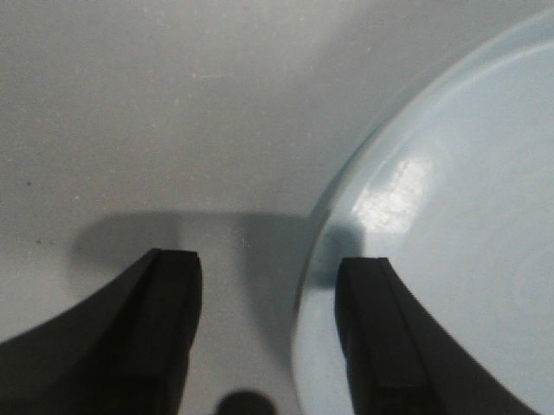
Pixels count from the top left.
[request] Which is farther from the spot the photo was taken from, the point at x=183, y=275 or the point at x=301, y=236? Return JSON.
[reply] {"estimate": "point at x=301, y=236"}
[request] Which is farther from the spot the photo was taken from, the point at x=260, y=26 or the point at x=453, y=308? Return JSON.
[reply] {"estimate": "point at x=453, y=308"}
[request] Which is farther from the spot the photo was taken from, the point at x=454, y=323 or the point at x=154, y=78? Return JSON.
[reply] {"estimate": "point at x=454, y=323"}
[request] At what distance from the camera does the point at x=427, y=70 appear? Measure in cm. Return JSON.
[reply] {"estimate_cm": 12.1}
